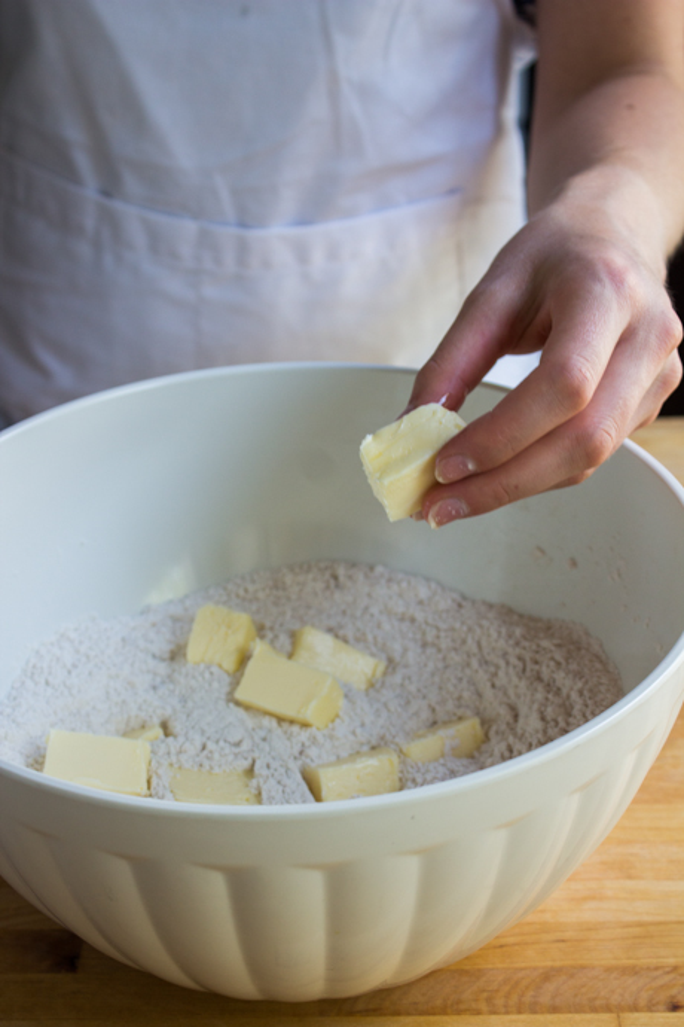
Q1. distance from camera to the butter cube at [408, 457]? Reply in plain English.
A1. I'd say 0.489 m.

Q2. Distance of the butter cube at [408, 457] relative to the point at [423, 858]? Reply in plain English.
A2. The distance is about 0.156 m.

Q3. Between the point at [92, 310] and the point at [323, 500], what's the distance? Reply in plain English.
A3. Best guess: 0.155 m.

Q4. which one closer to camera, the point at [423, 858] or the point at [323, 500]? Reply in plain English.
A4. The closer one is the point at [423, 858].

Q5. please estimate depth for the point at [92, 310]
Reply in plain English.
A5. Roughly 0.677 m.

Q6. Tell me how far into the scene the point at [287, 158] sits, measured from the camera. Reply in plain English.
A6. Roughly 0.654 m from the viewpoint.

